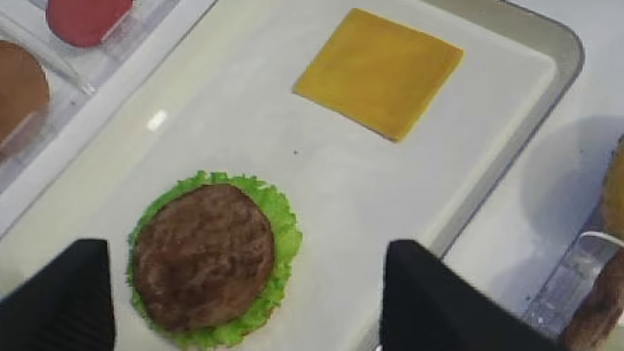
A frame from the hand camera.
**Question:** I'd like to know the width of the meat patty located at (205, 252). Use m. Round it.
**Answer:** 0.09 m

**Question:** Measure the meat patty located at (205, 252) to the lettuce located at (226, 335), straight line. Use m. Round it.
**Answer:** 0.05 m

